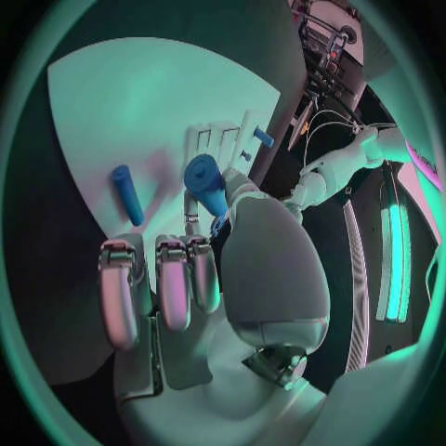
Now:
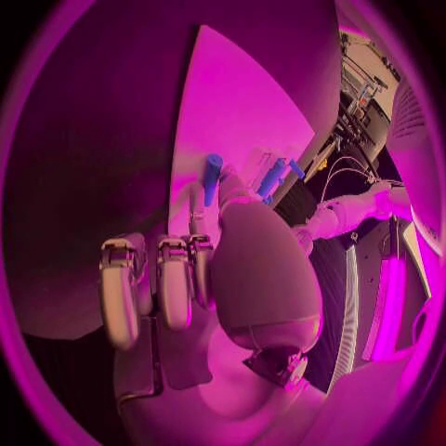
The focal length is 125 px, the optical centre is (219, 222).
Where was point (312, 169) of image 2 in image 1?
[294, 135]
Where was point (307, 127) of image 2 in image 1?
[265, 86]
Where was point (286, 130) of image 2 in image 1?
[231, 95]
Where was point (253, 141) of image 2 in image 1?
[179, 124]
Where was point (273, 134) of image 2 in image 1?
[210, 105]
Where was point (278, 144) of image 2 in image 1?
[225, 115]
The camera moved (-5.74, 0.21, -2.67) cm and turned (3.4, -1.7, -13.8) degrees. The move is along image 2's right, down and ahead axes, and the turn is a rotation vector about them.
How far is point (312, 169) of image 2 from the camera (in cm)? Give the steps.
In image 1: (294, 135)
Lens distortion: too large to triangulate
Estimated depth ≈ 130.9 cm
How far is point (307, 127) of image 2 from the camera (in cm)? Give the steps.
In image 1: (265, 86)
Lens distortion: too large to triangulate
Estimated depth ≈ 19.9 cm
